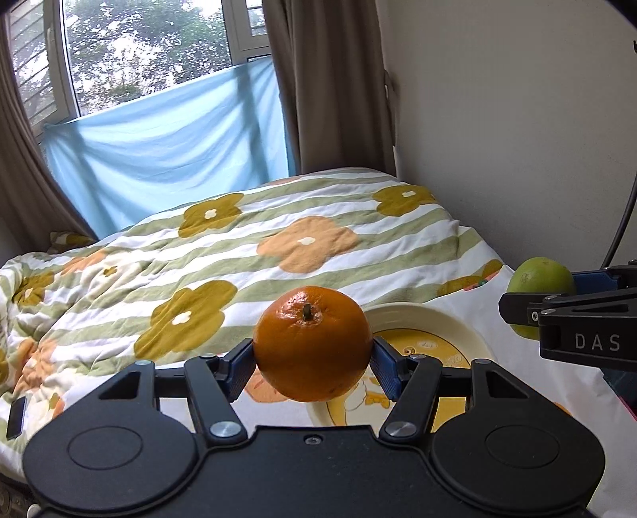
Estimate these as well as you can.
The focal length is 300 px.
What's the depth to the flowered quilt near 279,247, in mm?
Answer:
853 mm
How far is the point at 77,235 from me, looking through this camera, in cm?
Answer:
123.5 cm
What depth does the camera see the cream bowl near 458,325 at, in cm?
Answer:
30.5 cm
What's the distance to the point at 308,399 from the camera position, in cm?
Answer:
12.6 cm
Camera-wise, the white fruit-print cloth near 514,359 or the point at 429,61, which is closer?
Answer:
The white fruit-print cloth near 514,359
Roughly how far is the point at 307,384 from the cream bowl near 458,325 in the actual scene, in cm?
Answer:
24.9 cm
